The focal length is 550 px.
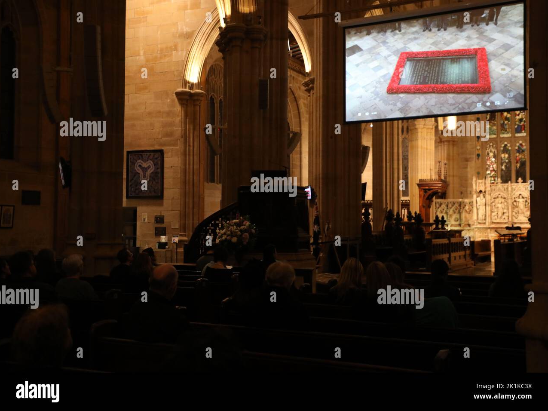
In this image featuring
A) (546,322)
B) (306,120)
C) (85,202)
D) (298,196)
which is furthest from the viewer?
(306,120)

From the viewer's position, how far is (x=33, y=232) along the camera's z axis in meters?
11.4

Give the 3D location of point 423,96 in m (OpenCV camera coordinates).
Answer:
(2.95, -2.14, 10.81)

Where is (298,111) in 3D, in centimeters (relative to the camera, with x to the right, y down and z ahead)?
(124, -483, 2819)

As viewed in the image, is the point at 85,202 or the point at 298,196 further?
the point at 298,196

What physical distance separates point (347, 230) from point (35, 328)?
44.6ft

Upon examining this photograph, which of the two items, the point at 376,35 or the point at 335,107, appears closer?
the point at 376,35

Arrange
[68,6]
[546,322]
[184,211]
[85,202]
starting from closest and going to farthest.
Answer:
[546,322]
[85,202]
[68,6]
[184,211]

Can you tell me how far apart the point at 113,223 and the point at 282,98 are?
213 inches

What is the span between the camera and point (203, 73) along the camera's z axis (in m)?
20.5

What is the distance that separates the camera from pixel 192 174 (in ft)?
64.8

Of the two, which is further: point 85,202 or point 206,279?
point 85,202

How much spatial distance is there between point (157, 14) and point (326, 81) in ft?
28.1

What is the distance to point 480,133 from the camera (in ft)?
88.4

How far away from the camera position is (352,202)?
1559 cm

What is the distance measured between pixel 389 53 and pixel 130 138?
1213cm

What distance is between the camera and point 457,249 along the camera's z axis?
15.8 meters

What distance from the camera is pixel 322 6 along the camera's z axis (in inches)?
654

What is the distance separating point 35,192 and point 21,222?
70 cm

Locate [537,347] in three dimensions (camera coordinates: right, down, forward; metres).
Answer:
(1.30, 0.70, 2.70)

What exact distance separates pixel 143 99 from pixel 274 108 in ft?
31.6

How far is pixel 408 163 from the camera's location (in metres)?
28.5

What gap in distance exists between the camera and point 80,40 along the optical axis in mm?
8632
